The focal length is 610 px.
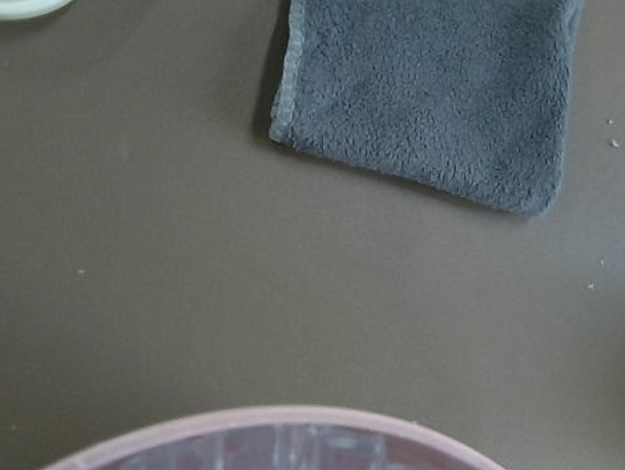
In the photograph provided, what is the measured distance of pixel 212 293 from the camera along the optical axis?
22.4 cm

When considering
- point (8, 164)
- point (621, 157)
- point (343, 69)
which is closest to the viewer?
point (8, 164)

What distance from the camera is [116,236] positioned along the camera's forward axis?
0.218 meters

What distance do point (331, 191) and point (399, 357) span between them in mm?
71

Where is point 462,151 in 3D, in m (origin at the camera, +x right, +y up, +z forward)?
(0.059, 0.033, 0.242)

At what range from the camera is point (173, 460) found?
160 millimetres

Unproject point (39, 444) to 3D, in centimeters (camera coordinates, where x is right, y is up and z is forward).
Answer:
(-8.9, -6.8, 20.6)

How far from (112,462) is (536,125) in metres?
0.198

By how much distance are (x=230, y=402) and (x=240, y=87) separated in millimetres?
116

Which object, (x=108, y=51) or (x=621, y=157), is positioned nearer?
(x=108, y=51)

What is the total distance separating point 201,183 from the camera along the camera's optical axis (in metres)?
0.227

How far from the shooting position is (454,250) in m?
0.251

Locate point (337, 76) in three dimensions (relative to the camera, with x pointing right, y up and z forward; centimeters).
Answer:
(0.9, 6.0, 23.4)

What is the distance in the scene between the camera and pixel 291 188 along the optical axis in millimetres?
235

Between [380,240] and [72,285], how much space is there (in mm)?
113

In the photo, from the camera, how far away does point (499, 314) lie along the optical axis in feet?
0.833

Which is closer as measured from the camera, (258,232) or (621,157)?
(258,232)

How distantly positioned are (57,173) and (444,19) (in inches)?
6.24

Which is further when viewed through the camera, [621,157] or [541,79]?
[621,157]

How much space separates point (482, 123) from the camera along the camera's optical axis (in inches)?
9.75

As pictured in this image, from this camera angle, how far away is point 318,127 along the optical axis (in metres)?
0.227

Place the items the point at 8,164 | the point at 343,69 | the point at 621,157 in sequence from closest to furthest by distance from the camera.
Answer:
the point at 8,164, the point at 343,69, the point at 621,157
